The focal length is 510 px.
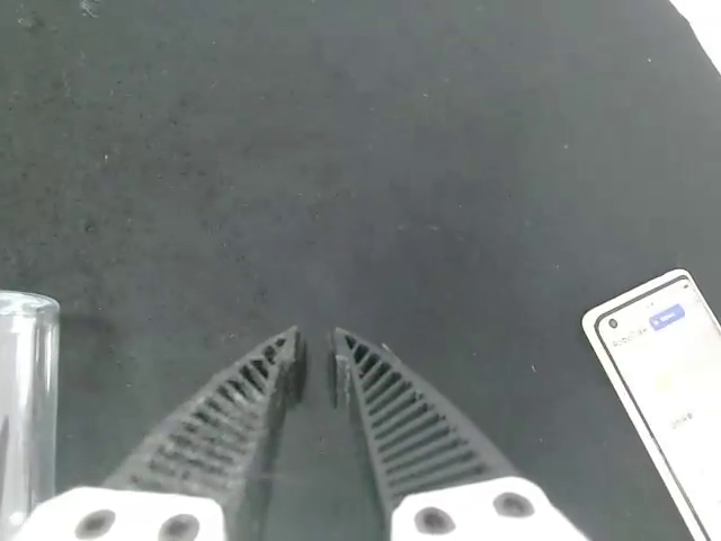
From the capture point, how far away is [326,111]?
10.31 inches

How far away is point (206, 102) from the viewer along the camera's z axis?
0.25m

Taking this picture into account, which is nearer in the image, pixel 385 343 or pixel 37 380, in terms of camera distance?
pixel 37 380

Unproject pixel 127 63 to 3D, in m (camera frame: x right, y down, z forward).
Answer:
(-0.111, -0.098, 0.252)

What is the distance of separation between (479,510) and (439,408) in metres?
0.03

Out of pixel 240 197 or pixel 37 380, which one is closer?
pixel 37 380

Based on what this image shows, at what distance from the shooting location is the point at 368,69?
0.894 ft

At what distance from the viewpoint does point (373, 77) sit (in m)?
0.27

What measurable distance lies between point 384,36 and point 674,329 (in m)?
0.21

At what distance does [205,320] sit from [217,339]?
0.40 inches

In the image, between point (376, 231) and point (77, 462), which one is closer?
point (77, 462)

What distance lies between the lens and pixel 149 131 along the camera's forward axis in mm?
244

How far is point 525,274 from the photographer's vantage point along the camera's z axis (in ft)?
0.83

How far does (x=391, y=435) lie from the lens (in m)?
0.09

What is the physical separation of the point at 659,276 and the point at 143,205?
259mm

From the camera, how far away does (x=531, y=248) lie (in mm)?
259

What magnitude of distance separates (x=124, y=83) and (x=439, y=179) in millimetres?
162

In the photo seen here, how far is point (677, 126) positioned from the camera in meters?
0.29

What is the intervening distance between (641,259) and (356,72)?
0.18 m

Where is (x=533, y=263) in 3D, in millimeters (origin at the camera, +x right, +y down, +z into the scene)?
(90, 0, 257)

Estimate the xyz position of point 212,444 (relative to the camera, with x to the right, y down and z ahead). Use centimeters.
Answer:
(-2.5, 3.2, 9.1)
